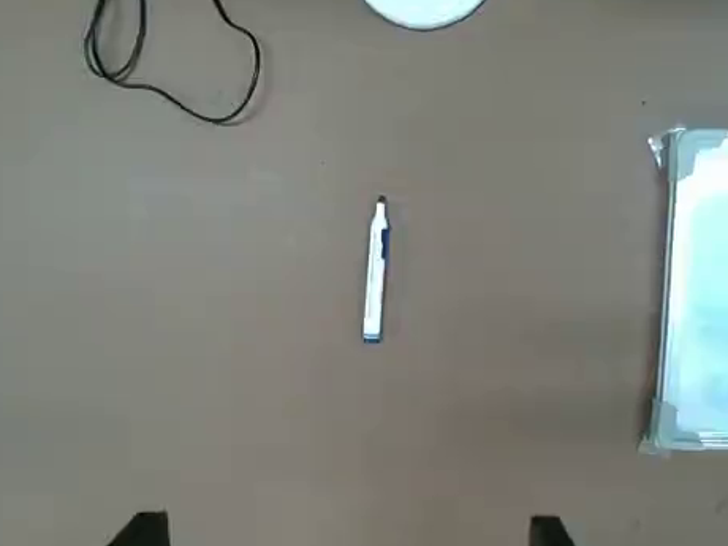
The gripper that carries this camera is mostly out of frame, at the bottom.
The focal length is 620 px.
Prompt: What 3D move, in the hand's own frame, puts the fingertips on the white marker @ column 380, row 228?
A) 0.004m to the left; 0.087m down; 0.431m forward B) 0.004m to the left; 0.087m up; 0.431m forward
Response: B) 0.004m to the left; 0.087m up; 0.431m forward

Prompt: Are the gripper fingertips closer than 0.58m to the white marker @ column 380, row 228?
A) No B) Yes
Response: B) Yes

